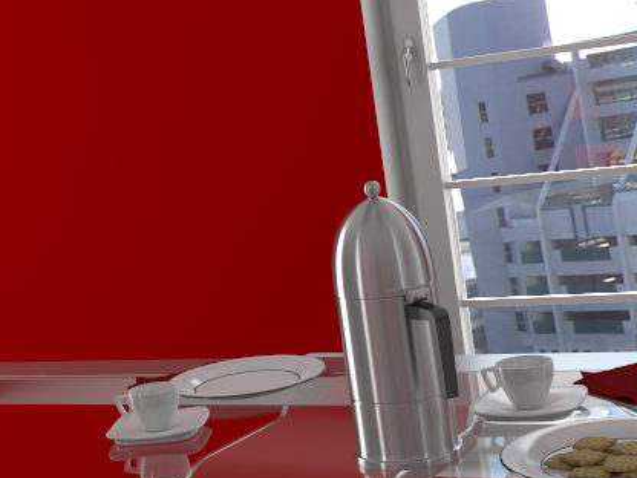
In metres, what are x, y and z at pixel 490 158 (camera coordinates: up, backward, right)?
(0.21, -3.52, 0.43)

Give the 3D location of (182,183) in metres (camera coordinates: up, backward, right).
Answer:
(0.15, -3.76, -0.38)

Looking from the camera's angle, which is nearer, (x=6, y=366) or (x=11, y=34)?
(x=6, y=366)

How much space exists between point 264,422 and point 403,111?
6.75 feet

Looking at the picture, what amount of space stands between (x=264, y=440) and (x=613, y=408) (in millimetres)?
380

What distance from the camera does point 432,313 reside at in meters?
1.34

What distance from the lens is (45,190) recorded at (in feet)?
13.0

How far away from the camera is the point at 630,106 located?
3.36 metres

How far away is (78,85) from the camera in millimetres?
3846

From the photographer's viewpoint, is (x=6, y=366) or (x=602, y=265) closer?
(x=6, y=366)

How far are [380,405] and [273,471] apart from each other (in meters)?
0.14

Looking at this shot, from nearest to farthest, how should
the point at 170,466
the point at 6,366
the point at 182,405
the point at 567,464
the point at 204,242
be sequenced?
the point at 567,464
the point at 170,466
the point at 182,405
the point at 6,366
the point at 204,242

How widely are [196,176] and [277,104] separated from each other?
1.07 ft

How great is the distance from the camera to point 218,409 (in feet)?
5.64

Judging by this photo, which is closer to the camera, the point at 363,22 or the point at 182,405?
the point at 182,405

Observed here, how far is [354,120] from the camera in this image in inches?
138

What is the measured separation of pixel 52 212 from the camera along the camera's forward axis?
396 centimetres

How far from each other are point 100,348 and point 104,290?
0.59 feet

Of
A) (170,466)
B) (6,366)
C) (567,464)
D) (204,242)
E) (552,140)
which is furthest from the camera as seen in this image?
(204,242)

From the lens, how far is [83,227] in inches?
155

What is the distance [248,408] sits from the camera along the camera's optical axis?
1.71 m

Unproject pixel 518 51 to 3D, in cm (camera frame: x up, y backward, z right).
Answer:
(47, -344, 49)

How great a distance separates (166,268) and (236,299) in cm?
23
